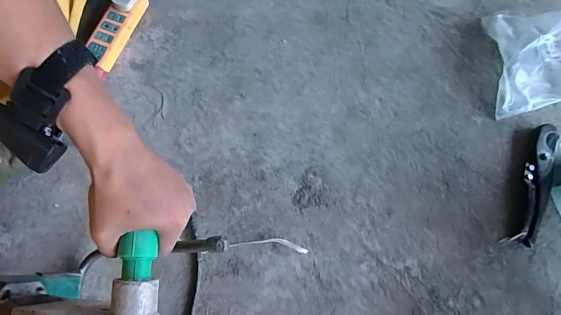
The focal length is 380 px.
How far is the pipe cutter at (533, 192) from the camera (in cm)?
55.1
